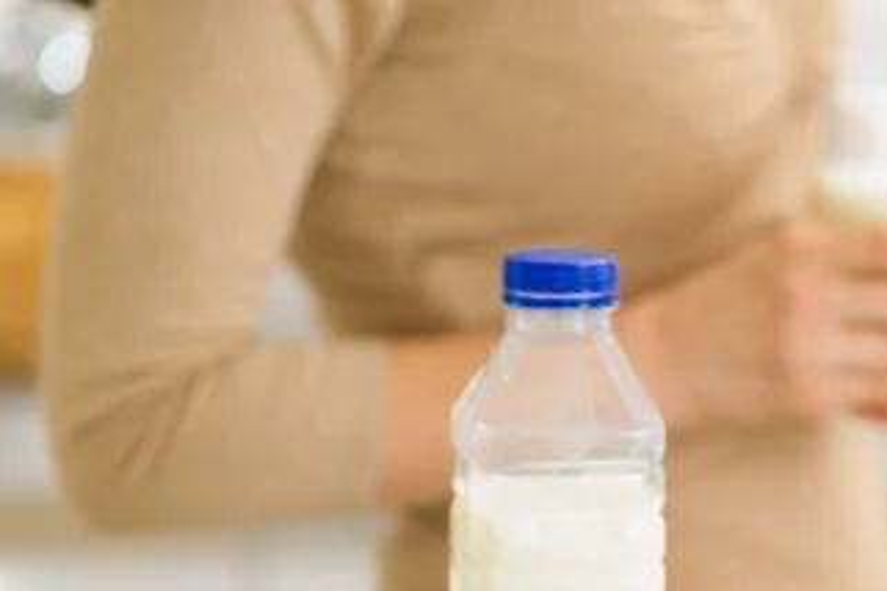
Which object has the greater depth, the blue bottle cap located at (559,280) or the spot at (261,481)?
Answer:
The spot at (261,481).
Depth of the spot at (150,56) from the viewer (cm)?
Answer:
185.6 centimetres.
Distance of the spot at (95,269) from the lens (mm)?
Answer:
1895 millimetres.
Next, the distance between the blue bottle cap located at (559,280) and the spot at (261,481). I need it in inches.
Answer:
13.0 inches.
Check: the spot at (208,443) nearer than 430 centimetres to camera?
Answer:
Yes.
